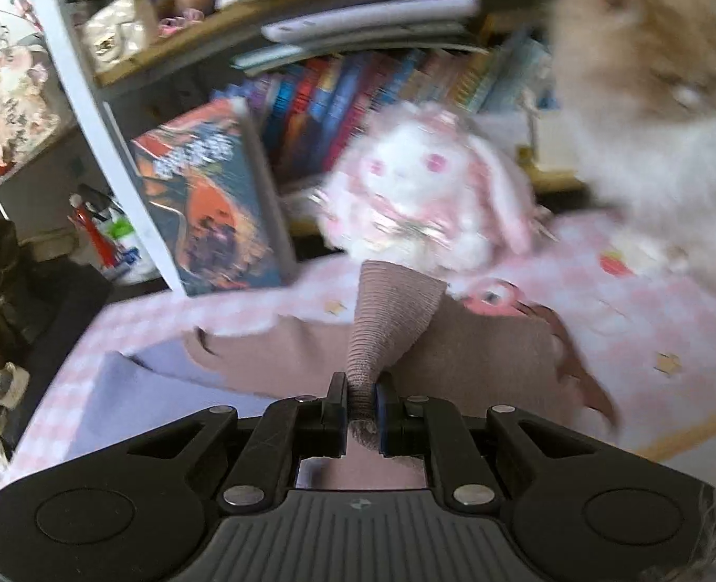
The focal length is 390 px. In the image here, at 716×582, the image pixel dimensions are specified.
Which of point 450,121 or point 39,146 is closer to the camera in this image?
point 450,121

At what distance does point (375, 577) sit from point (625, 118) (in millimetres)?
316

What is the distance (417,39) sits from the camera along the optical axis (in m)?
0.369

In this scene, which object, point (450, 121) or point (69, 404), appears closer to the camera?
point (450, 121)

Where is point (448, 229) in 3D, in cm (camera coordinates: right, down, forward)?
(8.9, -6.0, 37.7)

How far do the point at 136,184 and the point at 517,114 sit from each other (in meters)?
0.509

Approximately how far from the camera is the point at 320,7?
358 millimetres

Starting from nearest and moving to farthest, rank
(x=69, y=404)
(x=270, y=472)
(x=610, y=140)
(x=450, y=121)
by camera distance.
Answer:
1. (x=270, y=472)
2. (x=610, y=140)
3. (x=450, y=121)
4. (x=69, y=404)

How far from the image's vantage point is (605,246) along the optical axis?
36.9cm

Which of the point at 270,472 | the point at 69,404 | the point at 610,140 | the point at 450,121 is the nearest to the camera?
the point at 270,472

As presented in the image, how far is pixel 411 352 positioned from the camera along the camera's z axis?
0.156 meters

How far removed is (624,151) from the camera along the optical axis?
24.0cm

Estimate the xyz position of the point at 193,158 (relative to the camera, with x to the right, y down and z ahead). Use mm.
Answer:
(-192, -156, 414)

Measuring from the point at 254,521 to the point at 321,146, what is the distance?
0.506m

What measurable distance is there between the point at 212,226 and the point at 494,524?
46.2cm

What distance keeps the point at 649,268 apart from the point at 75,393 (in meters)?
0.700

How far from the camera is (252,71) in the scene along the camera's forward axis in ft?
1.345

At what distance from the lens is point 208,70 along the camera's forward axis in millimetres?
589

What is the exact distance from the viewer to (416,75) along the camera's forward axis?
0.432 metres

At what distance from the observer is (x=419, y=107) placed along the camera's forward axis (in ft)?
1.174

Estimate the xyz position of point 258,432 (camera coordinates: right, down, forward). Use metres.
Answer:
(-0.021, 0.030, 0.077)

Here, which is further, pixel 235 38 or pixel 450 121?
pixel 235 38

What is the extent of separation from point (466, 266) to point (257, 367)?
23.0 centimetres
